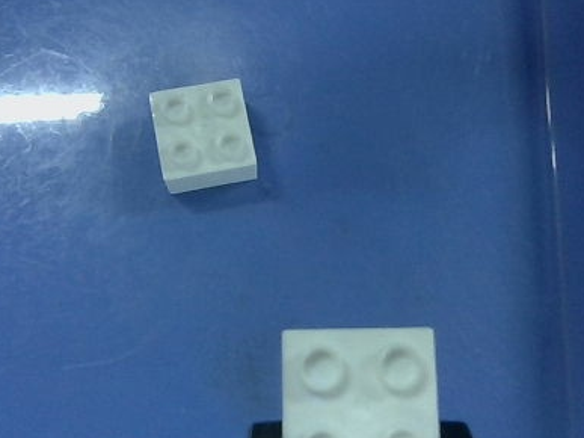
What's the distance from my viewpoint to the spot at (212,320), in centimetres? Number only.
24.2

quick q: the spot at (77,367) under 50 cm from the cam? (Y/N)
Y

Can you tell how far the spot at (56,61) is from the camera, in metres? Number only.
0.259

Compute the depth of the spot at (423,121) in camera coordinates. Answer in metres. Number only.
0.261

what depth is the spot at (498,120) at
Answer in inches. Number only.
10.3

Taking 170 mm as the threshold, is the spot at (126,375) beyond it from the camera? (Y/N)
Y

